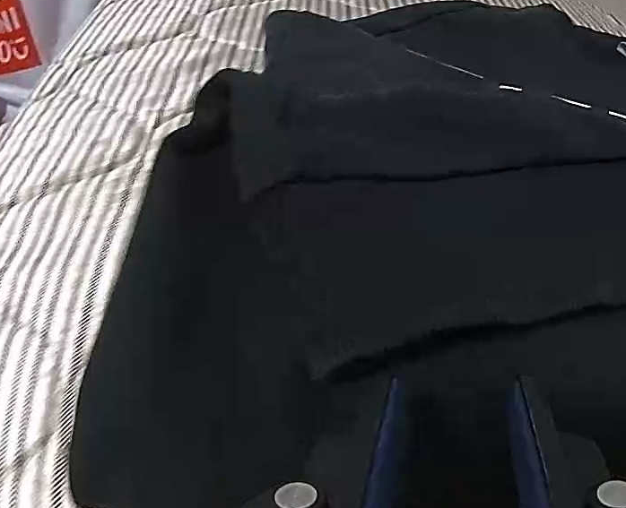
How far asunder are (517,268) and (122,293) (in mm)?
119

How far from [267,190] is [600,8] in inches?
18.26

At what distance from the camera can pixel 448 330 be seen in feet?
0.468

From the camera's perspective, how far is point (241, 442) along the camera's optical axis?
5.46 inches

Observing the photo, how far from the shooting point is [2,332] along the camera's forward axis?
18.6cm

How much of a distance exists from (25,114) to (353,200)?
236 mm

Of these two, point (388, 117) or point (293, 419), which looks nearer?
point (293, 419)

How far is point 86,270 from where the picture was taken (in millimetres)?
208

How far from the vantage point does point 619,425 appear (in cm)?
13.1

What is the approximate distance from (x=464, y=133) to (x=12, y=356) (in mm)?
179

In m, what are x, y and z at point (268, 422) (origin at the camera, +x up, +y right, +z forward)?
(-0.044, -0.013, 0.140)

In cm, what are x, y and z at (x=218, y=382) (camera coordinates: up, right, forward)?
(-3.5, -2.7, 14.7)

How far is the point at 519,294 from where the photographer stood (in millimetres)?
144

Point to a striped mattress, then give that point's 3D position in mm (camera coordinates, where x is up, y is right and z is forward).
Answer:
[15,301], at (-18, -121, 197)

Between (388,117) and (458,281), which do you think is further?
(388,117)

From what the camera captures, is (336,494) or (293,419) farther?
(293,419)

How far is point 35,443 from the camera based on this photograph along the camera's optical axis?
0.157 m

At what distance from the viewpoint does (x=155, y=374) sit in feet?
0.488
